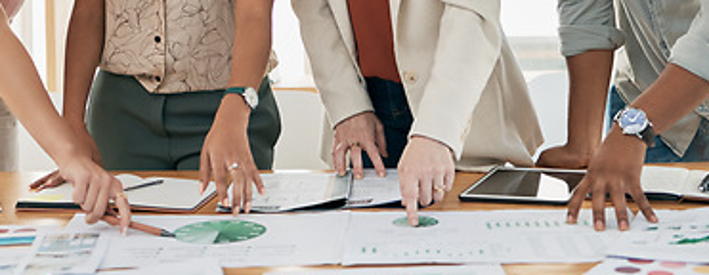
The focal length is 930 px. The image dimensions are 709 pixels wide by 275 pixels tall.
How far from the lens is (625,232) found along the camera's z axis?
1.14m

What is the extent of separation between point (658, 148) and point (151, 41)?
1.01 metres

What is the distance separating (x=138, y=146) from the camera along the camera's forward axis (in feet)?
5.98

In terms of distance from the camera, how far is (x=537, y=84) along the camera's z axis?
379 cm

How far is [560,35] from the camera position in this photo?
5.61 ft

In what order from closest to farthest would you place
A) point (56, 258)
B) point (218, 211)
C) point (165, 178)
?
point (56, 258) → point (218, 211) → point (165, 178)

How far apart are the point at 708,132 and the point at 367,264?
1.02 meters

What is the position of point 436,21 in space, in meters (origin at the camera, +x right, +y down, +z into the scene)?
(0.14, -0.20, 1.58)

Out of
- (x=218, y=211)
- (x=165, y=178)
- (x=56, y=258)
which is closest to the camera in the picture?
(x=56, y=258)

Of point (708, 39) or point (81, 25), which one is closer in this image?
point (708, 39)

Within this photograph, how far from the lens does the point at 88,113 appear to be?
1.88m

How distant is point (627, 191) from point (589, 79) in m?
0.50

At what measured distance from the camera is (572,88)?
1.70 metres

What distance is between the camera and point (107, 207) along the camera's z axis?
4.08ft

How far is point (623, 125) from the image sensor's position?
1.27 m

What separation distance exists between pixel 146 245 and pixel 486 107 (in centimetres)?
77

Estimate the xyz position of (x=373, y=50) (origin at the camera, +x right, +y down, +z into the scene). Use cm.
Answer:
(4, -16, 170)

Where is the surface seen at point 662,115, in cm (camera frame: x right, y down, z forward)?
(44, -3, 133)

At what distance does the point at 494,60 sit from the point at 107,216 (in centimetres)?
65

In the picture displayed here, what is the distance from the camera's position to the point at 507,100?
173 cm

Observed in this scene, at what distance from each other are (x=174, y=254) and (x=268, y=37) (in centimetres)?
62

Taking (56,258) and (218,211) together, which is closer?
(56,258)

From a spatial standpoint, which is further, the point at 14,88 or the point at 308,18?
the point at 308,18
